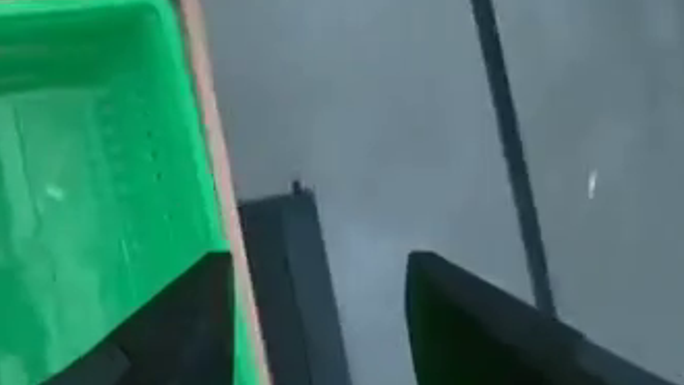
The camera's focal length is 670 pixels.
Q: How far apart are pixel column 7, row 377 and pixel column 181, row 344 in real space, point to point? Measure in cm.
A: approx 16.8cm
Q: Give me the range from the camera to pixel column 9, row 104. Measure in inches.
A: Around 8.5in.
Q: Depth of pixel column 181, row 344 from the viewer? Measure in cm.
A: The depth is 7.3cm.
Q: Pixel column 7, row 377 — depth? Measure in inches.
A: Depth: 8.2in.
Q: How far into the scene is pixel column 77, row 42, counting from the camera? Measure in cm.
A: Pixel column 77, row 42 sits about 20.1cm away.
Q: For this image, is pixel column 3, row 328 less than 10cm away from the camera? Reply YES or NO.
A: NO
